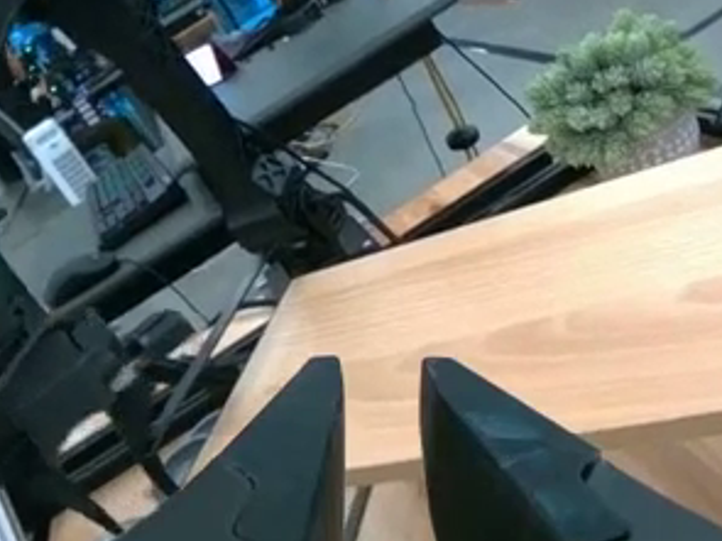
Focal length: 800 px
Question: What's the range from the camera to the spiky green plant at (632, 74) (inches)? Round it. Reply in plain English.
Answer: The camera sees the spiky green plant at (632, 74) at a depth of 25in.

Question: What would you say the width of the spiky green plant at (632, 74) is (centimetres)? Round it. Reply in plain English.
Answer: The physical width of the spiky green plant at (632, 74) comes out to 13cm.

